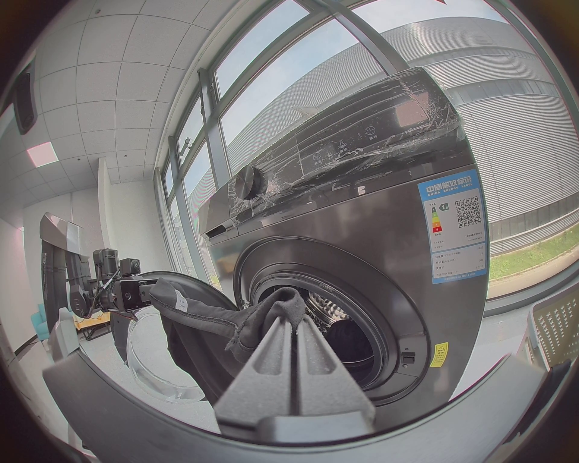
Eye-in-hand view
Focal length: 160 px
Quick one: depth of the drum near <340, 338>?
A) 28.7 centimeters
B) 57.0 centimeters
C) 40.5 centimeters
C
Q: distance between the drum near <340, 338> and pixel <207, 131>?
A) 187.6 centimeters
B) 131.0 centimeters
A
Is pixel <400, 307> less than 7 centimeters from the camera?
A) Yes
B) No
B
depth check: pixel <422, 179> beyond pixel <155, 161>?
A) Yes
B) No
B
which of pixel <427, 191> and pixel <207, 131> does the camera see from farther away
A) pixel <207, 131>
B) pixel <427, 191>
A
